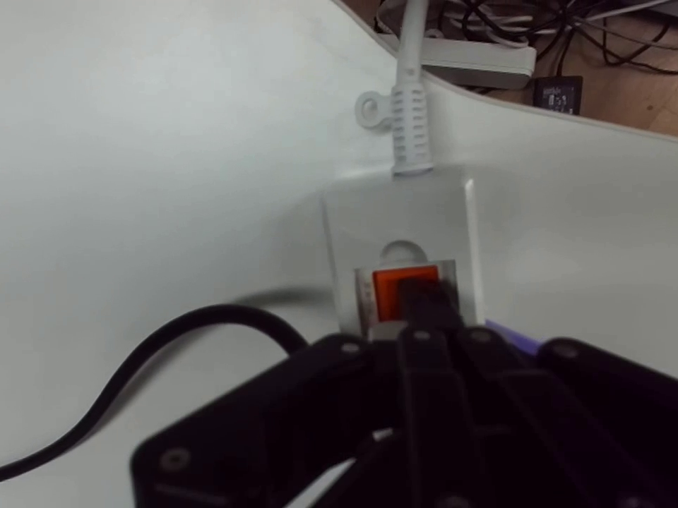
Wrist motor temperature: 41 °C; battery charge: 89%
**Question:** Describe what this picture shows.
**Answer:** A black gripper reaches over an orange-red switch in a white casing on a white surface, with a black cable to the left and tangled cables on the floor beyond the edge.

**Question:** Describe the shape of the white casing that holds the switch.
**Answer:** The white casing is roughly rectangular.

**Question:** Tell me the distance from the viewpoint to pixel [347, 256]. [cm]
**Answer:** 17.0

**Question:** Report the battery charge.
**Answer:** 89%

